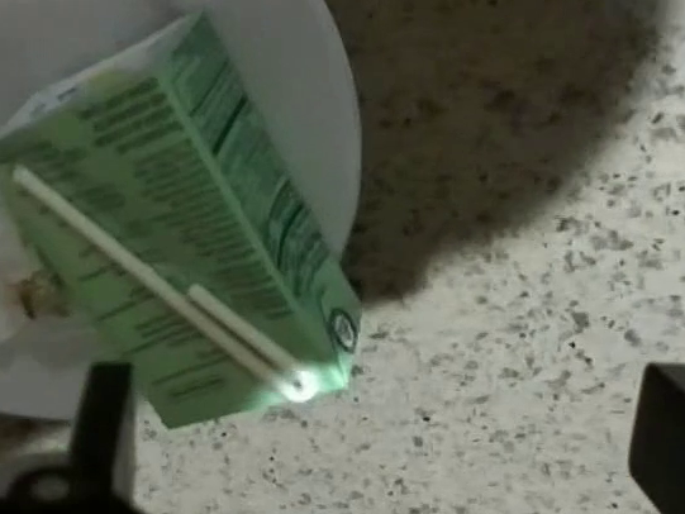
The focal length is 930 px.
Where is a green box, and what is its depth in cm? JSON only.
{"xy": [141, 137], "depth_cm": 23.5}
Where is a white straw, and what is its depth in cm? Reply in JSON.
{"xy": [28, 181], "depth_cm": 25.2}
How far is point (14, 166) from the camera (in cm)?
25.0
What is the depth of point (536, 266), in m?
0.31
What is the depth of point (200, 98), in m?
0.24
